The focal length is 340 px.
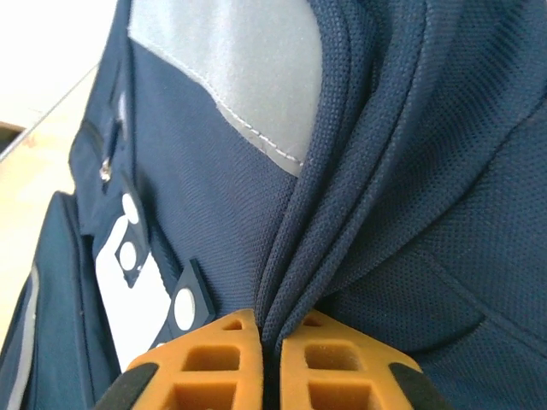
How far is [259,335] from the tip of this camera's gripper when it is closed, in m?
0.02

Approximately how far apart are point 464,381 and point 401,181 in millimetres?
51

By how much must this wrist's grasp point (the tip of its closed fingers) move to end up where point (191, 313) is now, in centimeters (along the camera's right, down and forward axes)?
(-2.9, 0.5, 2.3)

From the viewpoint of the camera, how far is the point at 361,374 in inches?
2.37

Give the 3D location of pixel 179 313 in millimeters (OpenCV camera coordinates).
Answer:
(-34, 41, 124)

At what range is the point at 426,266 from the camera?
0.07 metres

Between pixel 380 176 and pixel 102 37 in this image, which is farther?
pixel 102 37

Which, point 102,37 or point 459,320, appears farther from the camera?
point 102,37

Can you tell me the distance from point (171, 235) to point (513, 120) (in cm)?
12.5

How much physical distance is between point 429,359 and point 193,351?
0.05m

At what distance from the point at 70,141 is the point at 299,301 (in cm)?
46.3

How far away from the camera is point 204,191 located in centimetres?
12.0

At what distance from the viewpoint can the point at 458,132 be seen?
0.06m

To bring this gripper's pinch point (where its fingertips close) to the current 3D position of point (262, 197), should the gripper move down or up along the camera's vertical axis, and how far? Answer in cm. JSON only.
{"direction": "up", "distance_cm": 3.5}

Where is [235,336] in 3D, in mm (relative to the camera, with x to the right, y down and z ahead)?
(-8, 29, 74)

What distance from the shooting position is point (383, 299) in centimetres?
7.9

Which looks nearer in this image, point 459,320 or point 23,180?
point 459,320

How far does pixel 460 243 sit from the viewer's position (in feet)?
0.23

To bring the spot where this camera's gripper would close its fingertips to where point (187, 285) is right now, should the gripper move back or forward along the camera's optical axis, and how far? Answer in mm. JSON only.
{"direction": "forward", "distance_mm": 27}

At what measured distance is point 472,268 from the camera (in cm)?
7.0

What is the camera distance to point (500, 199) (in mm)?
64

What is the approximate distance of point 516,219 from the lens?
0.06 meters

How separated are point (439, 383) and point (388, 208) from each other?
0.05 meters

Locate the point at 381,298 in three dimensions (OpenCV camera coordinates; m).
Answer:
(0.026, 0.022, 0.079)
